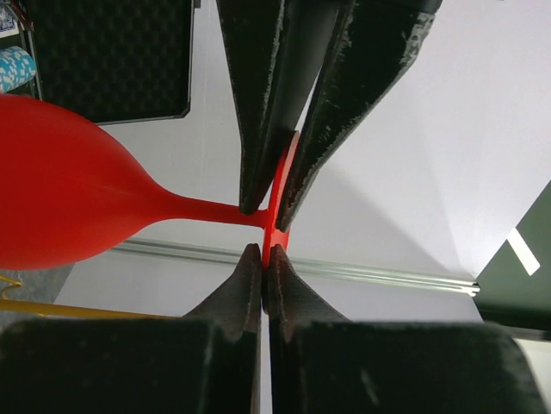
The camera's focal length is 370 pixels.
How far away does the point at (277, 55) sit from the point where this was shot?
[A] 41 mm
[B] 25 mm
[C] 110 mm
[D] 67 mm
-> C
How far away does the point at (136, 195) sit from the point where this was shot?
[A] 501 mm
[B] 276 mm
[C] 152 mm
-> C
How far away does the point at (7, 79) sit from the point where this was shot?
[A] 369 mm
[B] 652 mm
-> A
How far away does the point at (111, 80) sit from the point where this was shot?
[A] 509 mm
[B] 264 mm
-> A
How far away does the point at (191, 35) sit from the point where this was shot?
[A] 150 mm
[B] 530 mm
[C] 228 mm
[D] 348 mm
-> B
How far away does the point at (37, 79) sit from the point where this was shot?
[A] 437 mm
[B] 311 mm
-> A
